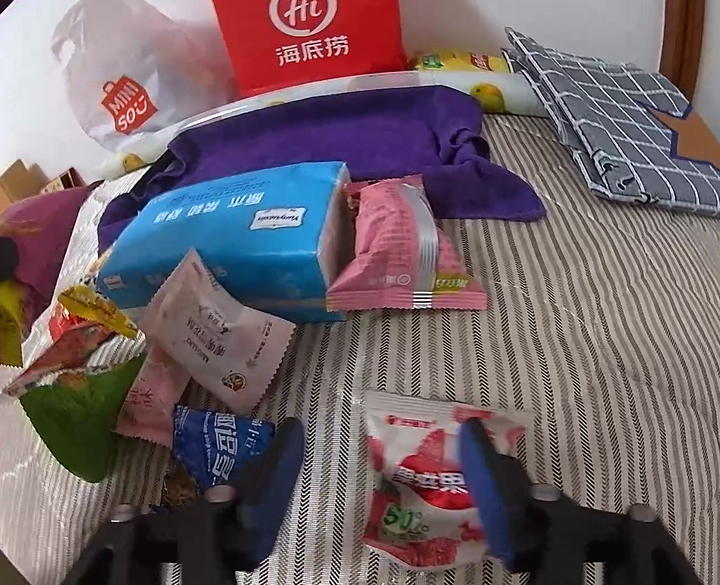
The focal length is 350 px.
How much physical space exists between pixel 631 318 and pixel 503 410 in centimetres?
10.7

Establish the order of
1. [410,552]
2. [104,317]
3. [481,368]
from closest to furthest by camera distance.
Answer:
[410,552] → [481,368] → [104,317]

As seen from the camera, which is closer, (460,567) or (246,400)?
(460,567)

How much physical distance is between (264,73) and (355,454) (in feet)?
1.557

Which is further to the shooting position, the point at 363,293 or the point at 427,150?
the point at 427,150

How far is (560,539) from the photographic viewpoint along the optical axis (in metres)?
0.049

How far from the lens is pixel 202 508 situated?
64 mm

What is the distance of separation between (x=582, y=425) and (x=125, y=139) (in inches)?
25.22

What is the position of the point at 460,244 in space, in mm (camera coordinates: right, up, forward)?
(64, 32, 218)

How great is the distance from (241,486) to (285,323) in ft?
0.312

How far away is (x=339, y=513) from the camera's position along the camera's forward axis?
4.86 inches

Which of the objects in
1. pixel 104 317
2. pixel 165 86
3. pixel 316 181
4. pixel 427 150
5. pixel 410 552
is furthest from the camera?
pixel 165 86

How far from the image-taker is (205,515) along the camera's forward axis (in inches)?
2.44

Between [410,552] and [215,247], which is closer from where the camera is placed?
[410,552]

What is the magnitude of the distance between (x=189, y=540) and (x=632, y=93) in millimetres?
561

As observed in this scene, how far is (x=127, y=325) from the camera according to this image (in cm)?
21.3

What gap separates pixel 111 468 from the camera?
0.484 feet

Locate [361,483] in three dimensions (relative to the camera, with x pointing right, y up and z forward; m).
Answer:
(0.000, -0.079, 0.131)

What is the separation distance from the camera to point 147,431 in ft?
0.481

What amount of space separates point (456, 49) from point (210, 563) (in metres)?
0.608

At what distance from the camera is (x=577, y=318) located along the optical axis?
16.8cm

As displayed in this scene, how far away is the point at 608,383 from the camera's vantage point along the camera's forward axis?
5.44 inches

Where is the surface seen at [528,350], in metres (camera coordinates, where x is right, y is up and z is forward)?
(0.084, -0.028, 0.159)
